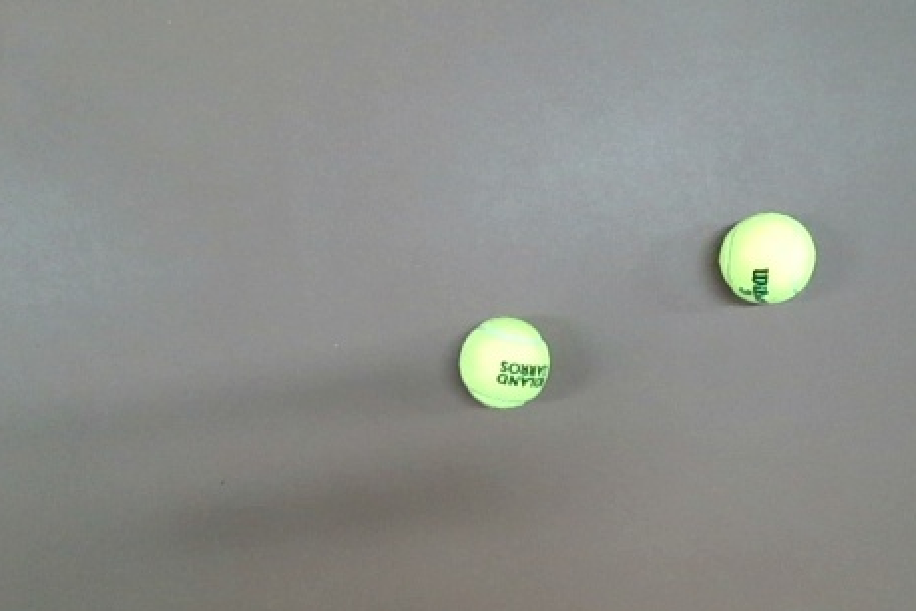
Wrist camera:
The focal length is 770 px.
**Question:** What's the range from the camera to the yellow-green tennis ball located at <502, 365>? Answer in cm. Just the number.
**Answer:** 56.5

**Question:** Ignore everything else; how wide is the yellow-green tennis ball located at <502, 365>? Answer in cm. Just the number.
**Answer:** 6.7

